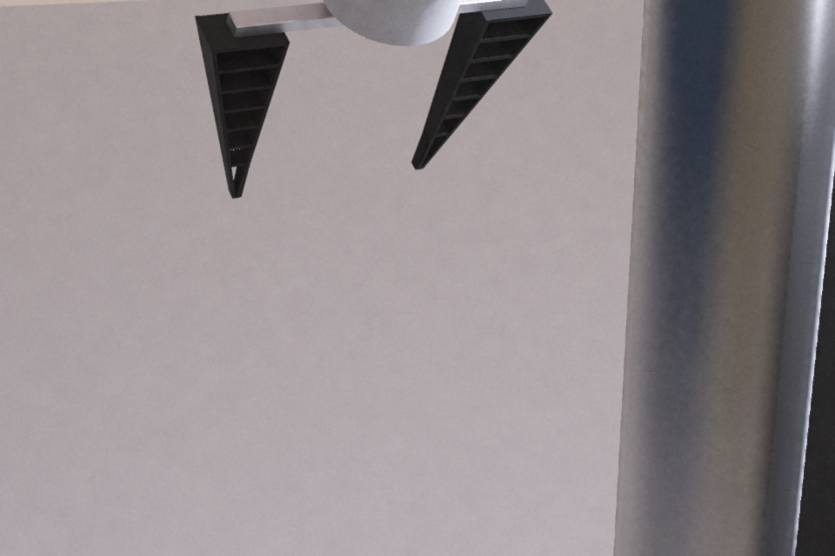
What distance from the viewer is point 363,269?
3.351m

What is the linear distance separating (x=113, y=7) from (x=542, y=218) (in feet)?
6.124

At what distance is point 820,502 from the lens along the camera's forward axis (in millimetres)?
544

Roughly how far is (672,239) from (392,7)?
9.33 inches

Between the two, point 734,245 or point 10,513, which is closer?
point 734,245

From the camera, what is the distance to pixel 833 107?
1.204 ft

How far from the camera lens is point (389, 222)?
11.702 feet

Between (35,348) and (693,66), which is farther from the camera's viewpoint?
(35,348)

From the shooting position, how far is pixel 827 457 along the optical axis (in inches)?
21.10

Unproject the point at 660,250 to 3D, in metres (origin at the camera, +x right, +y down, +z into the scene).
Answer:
(0.060, -0.007, 0.380)

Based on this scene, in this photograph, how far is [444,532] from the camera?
253.6 cm

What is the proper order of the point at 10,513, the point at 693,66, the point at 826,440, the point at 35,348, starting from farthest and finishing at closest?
the point at 35,348 > the point at 10,513 > the point at 826,440 > the point at 693,66

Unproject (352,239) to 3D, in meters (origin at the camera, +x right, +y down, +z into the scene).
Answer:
(-0.146, -0.087, 3.480)

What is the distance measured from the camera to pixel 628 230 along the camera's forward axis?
360.2 centimetres

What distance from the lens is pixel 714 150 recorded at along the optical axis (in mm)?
363

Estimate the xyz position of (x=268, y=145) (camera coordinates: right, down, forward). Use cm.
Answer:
(-37.9, -33.7, 392.9)

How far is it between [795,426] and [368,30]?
0.871 feet

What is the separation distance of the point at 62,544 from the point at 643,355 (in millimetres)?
2189

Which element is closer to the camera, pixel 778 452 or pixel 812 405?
pixel 778 452

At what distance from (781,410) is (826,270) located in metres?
0.141

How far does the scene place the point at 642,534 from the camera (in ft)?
1.337

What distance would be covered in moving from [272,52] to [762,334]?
0.951 ft

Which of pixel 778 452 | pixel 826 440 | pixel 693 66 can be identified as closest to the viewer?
pixel 693 66
